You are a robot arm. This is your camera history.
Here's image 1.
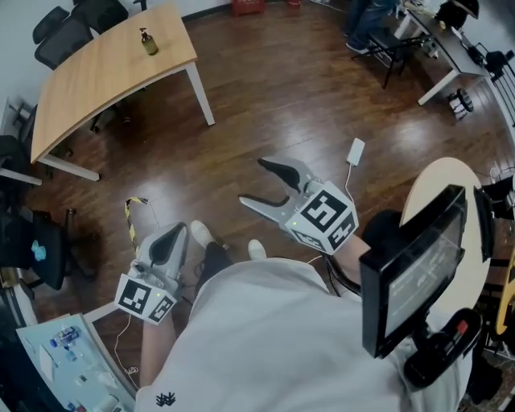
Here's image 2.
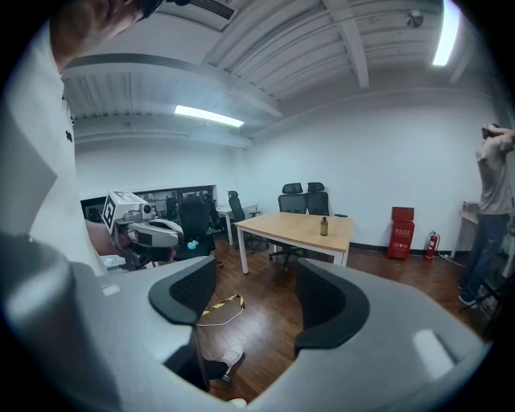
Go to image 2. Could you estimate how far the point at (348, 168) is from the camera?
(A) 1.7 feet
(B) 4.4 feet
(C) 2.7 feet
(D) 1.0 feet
(B)
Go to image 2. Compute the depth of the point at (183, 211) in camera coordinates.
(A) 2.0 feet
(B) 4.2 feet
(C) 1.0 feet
(B)
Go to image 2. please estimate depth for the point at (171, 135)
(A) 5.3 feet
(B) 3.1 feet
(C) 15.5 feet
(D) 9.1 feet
(A)
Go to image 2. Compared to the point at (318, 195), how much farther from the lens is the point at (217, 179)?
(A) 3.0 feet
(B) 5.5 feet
(A)
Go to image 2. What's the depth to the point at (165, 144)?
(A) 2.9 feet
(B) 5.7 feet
(B)
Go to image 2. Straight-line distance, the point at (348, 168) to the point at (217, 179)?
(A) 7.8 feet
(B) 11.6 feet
(A)
